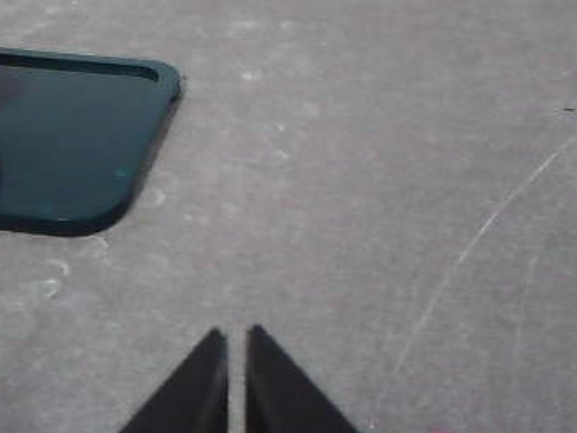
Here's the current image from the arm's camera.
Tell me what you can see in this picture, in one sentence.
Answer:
A dark teal, tray-like object with rounded corners sits at the left on a scuffed grey surface, with two dark gripper fingers at the bottom.
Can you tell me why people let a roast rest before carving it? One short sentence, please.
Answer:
Resting helps the meat hold on to its juices when it is cut.
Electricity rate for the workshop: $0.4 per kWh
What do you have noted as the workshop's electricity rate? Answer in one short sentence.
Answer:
The workshop's electricity rate is $0.4 per kWh.
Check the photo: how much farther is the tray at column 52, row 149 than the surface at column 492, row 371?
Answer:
8.6 centimetres
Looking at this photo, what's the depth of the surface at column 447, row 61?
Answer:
49.1 centimetres
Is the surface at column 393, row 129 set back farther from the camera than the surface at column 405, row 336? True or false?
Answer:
true
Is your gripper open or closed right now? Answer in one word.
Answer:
Closed
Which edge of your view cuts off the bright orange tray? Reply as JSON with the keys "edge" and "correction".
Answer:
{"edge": "left", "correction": "The tray is dark teal, not bright orange."}
